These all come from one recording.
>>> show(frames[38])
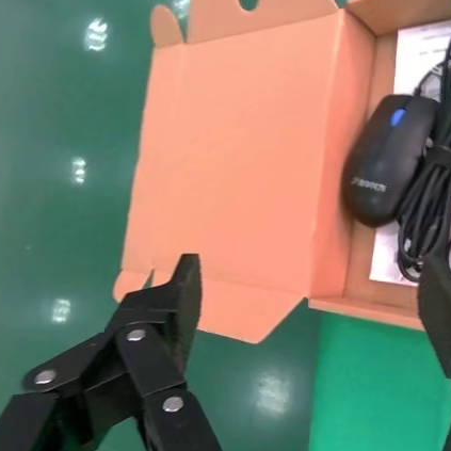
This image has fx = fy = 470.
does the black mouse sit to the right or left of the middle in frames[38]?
Right.
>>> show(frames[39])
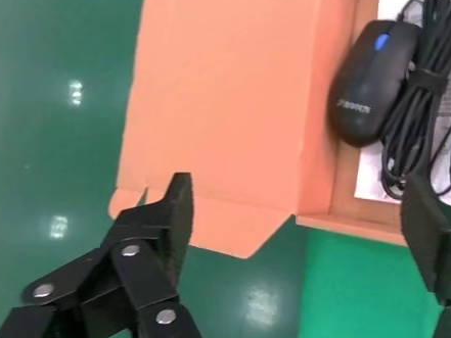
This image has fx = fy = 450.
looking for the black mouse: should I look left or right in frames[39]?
Right.
